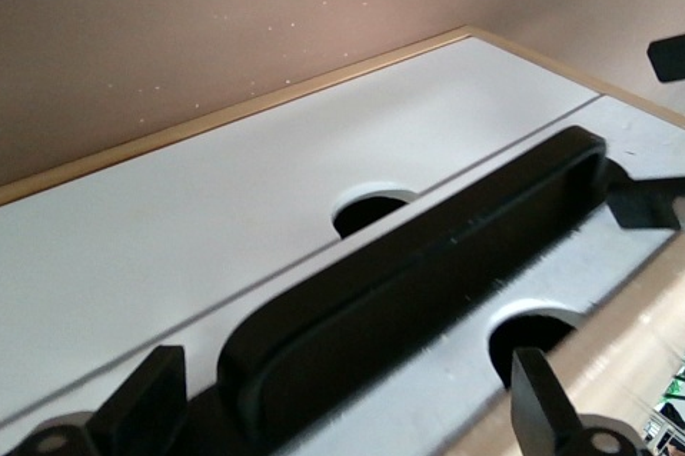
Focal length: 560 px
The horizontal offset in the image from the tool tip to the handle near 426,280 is 0.9 in to the right.
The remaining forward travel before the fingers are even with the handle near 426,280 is 0.8 in.
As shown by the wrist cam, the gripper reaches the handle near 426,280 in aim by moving up.
